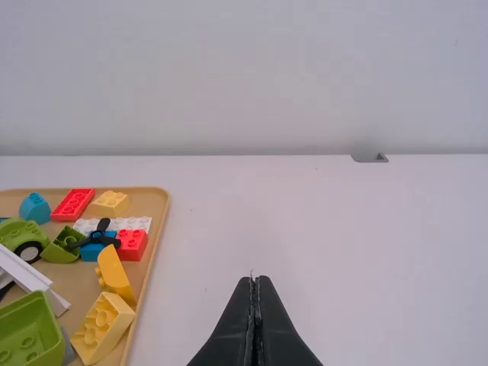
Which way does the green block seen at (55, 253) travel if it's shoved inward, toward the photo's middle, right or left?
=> right
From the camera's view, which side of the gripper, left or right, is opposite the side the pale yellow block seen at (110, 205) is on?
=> right
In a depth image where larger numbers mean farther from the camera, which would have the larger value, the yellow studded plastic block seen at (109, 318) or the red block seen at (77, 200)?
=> the red block
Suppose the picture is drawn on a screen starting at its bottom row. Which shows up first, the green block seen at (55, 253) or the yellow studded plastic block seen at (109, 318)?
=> the yellow studded plastic block
